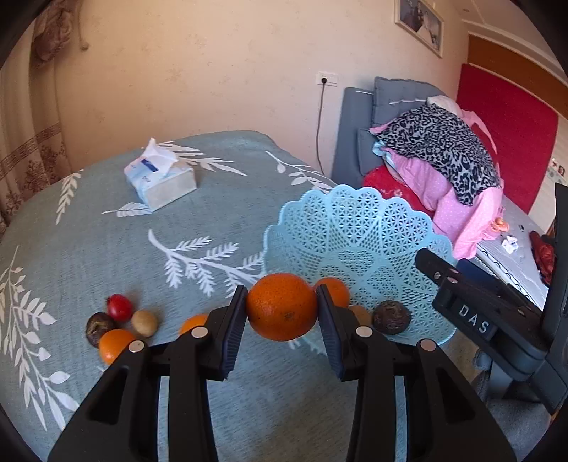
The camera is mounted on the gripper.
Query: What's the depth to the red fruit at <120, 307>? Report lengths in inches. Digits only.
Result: 6.5
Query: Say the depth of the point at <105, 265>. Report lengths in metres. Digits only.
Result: 0.216
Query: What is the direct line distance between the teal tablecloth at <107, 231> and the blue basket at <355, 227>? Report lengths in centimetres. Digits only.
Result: 36.3
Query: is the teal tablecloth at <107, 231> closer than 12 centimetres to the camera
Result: No.
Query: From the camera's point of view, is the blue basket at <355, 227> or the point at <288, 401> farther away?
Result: blue basket at <355, 227>
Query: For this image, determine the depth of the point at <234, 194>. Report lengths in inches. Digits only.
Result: 13.4
